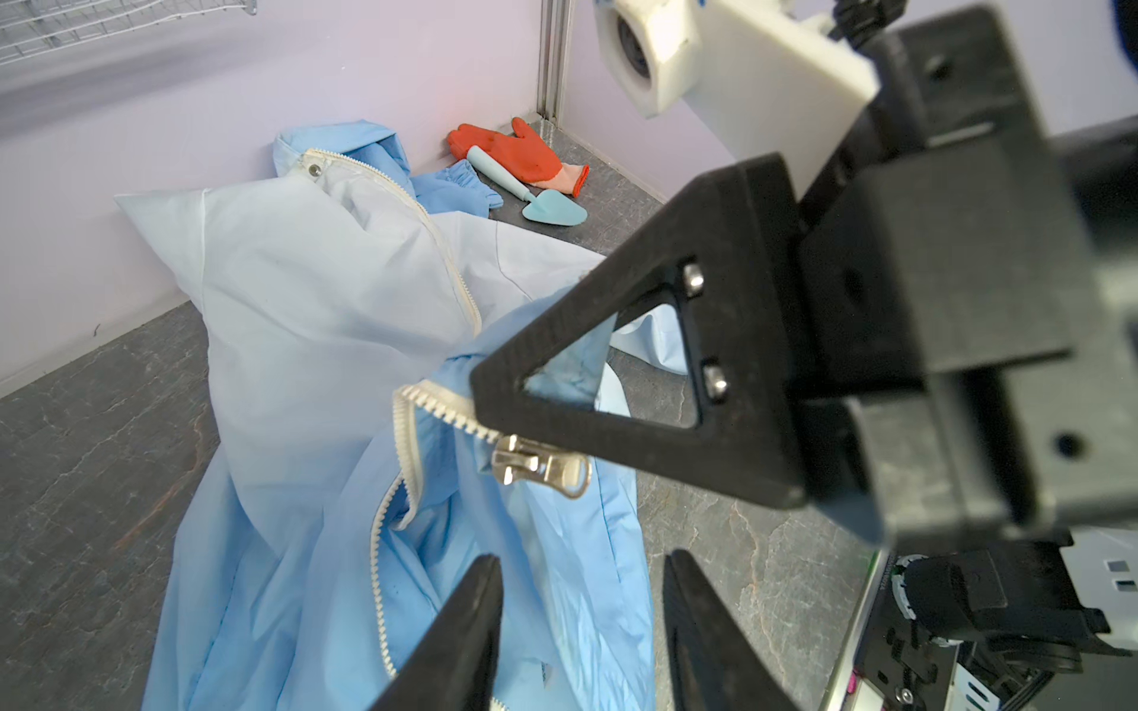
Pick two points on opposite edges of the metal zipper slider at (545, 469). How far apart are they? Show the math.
True span ≈ 2.8 cm
Edges: (492, 454), (589, 482)
Apparent span = √((589 - 492)² + (482 - 454)²) = 101 px
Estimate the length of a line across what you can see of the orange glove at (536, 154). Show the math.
True span ≈ 21.4 cm
Edges: (458, 127), (588, 173)
Apparent span = √((588 - 458)² + (173 - 127)²) = 138 px
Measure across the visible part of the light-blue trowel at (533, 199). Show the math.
True span ≈ 17.3 cm
Edges: (475, 167), (577, 224)
Apparent span = √((577 - 475)² + (224 - 167)²) = 117 px
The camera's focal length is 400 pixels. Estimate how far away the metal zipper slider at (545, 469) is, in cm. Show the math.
Distance from the camera = focal length · true span / apparent span = 400 · 2.8 / 101 = 11.1 cm
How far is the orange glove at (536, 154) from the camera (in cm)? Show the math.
Distance from the camera = focal length · true span / apparent span = 400 · 21.4 / 138 = 62.0 cm
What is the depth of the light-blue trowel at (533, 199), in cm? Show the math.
Distance from the camera = focal length · true span / apparent span = 400 · 17.3 / 117 = 59.1 cm
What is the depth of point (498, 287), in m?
0.457
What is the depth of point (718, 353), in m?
0.080
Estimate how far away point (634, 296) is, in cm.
9.2
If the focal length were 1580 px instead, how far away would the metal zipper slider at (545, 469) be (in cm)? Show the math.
Distance from the camera = focal length · true span / apparent span = 1580 · 2.8 / 101 = 43.8 cm
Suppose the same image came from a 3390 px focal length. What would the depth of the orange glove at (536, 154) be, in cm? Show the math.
Distance from the camera = focal length · true span / apparent span = 3390 · 21.4 / 138 = 525.7 cm
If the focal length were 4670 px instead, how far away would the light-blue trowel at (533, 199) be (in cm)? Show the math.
Distance from the camera = focal length · true span / apparent span = 4670 · 17.3 / 117 = 690.5 cm
